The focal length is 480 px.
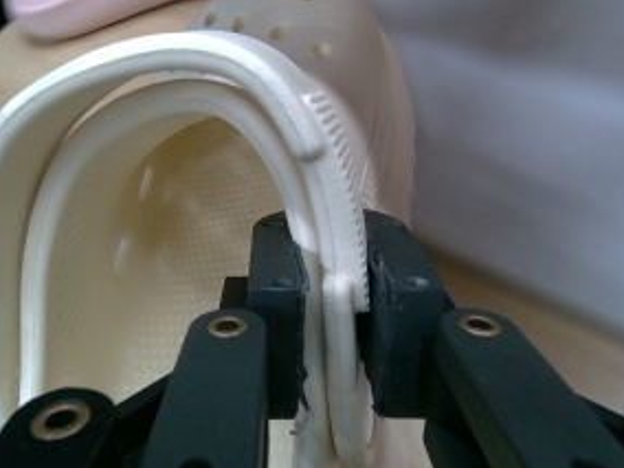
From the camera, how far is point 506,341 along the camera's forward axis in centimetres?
6.8

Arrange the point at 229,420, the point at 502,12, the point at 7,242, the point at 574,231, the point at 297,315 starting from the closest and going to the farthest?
the point at 229,420 → the point at 297,315 → the point at 7,242 → the point at 574,231 → the point at 502,12

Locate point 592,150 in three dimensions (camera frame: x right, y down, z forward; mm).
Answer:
(117, -35, 204)

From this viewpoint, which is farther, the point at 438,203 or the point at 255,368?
the point at 438,203

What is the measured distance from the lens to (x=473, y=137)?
0.726 ft

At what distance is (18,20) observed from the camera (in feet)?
1.101

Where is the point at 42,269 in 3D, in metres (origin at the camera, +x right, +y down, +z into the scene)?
(-0.065, 0.009, 0.112)

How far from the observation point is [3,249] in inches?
4.07

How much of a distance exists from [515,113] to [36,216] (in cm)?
20.1

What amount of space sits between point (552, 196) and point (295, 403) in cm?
16.2

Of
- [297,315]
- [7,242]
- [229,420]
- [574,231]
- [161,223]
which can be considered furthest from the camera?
[574,231]

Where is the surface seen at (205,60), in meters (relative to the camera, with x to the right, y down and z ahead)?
(-0.019, -0.031, 0.083)

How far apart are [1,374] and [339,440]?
0.081 m

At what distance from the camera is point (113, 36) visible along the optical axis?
0.335m

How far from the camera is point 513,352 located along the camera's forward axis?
6.5 centimetres

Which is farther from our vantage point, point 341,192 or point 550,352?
point 550,352

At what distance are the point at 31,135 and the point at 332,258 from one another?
64 mm

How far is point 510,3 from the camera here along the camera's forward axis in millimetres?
255

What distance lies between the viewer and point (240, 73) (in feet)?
0.269

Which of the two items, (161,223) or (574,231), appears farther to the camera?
(574,231)

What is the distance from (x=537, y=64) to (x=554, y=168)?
6.0 centimetres

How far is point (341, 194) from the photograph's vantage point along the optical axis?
0.084m
